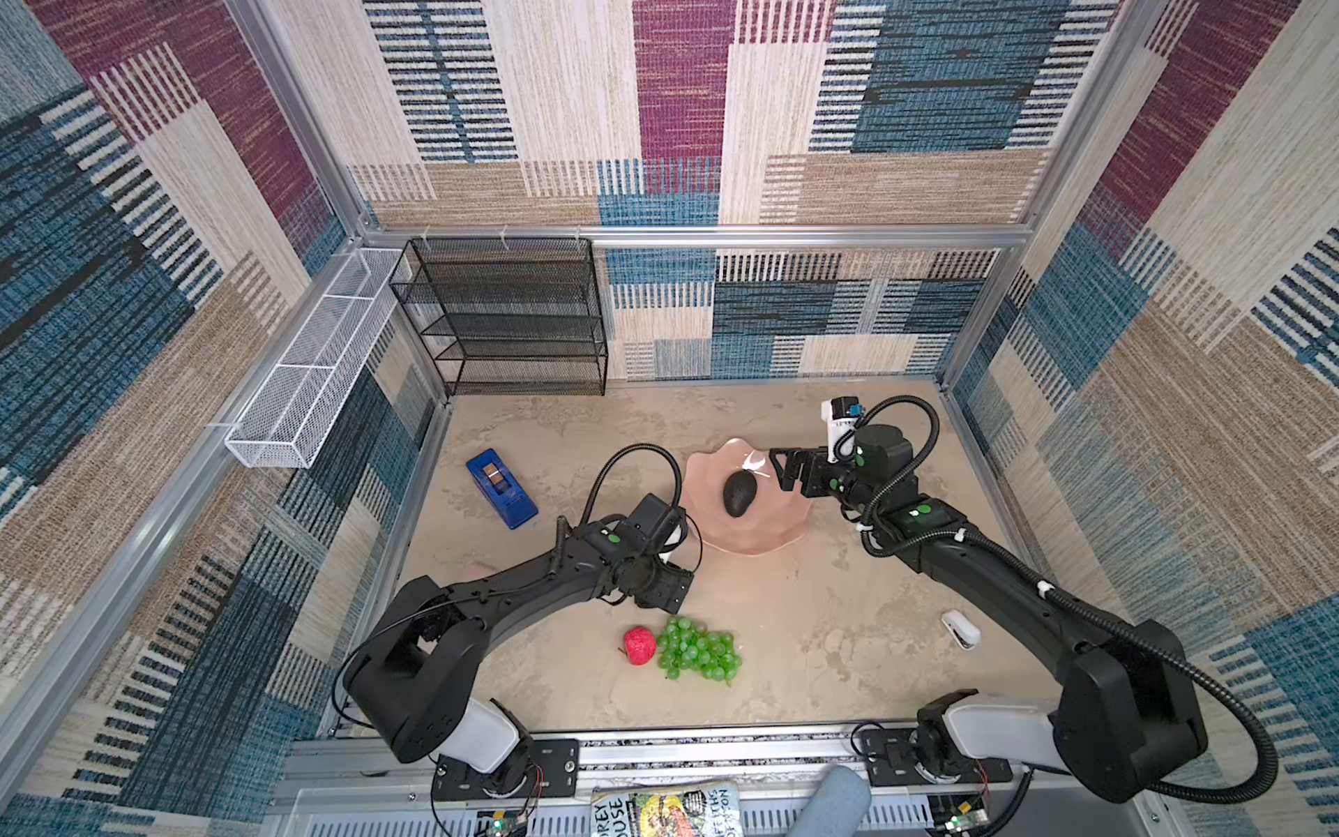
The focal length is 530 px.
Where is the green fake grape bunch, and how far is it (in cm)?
(684, 644), 81.5 cm
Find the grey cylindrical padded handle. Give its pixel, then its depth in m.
(840, 791), 0.705 m
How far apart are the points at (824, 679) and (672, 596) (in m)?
0.280
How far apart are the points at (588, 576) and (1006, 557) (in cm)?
43.5
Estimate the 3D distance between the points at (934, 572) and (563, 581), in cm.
40.5
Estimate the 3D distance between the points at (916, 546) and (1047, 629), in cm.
15.0
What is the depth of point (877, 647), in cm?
85.6
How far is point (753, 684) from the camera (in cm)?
82.2
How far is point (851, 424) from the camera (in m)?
0.737
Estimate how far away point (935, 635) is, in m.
0.862
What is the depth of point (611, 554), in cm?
61.3
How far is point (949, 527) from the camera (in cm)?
58.9
